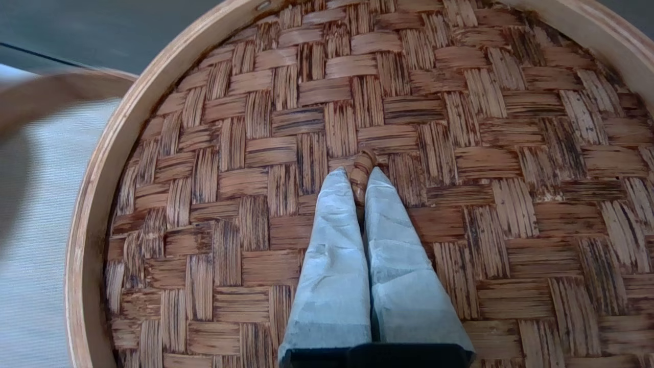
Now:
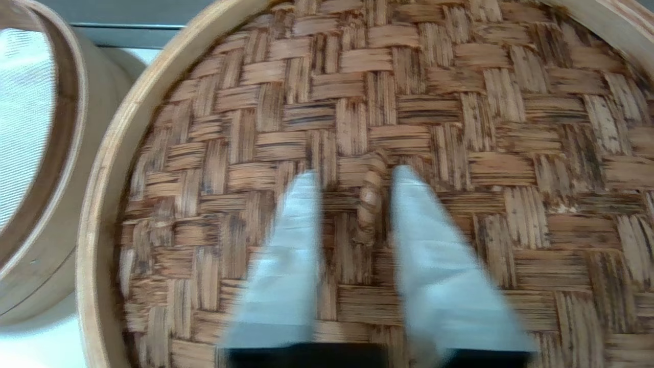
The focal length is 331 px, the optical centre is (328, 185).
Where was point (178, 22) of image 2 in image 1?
hidden
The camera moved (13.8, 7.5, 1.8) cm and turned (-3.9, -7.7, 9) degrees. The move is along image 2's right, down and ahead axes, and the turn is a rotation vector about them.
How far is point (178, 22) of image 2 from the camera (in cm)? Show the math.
In image 1: hidden, so can't triangulate
Depth ~ 35.2 cm
